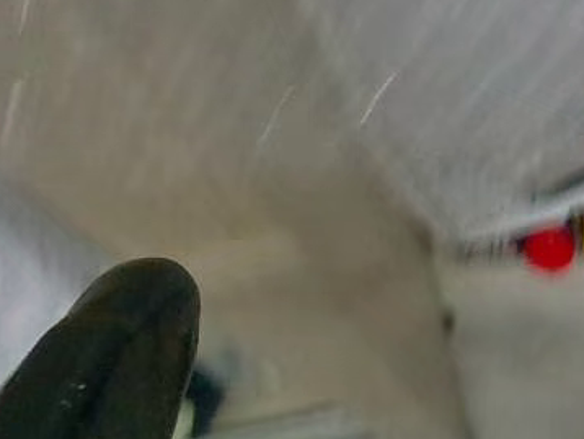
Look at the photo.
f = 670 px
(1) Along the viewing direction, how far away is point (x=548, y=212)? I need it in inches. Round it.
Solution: Approximately 28 inches.
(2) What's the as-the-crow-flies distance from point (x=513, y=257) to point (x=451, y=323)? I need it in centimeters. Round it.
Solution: roughly 11 centimeters
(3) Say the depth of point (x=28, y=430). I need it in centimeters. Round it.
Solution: It's roughly 6 centimeters from the lens.
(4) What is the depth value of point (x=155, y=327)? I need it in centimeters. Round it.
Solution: It's about 8 centimeters away.
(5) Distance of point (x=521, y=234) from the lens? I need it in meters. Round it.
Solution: Approximately 0.74 meters.
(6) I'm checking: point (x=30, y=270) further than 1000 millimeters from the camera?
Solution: No.
